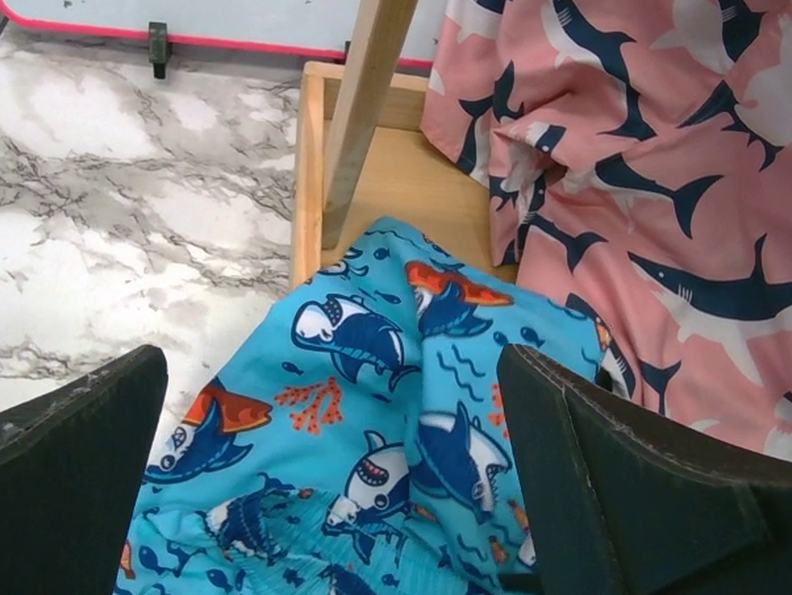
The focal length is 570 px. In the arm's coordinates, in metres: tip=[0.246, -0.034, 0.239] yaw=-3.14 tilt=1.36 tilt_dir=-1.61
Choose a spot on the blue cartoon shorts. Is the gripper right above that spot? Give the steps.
Blue cartoon shorts: pixel (332, 486)
Going straight down, the gripper lands at: (276, 483)
Error right in the image ≈ 0.035 m
Error up in the image ≈ 0.001 m
Image right, in the arm's axes = (cos(yaw), sin(yaw)) = (cos(-3.14), sin(-3.14)) = (-1.000, -0.002)
Image up, in the arm's axes = (-sin(yaw), cos(yaw)) = (0.002, -1.000)
Move = error right × image right + error up × image up = 0.035 × (-1.000, -0.002) + 0.001 × (0.002, -1.000) = (-0.035, -0.001) m
Goal = tip + move = (0.246, -0.034) + (-0.035, -0.001) = (0.211, -0.035) m
Length of the move = √((-0.035)² + (-0.001)²) = 0.035 m
Lined up (within 0.02 m)? 0.035 ≥ 0.02, so no
